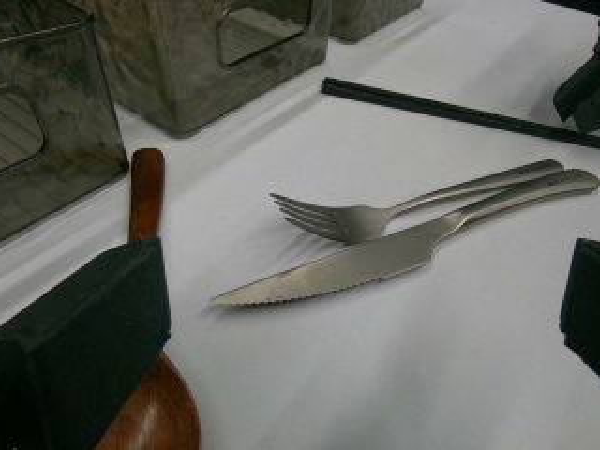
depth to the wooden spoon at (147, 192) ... 20.1 cm
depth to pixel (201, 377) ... 14.8 cm
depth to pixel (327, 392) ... 14.6 cm
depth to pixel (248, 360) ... 15.3 cm
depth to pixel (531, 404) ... 14.6 cm
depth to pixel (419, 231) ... 19.8 cm
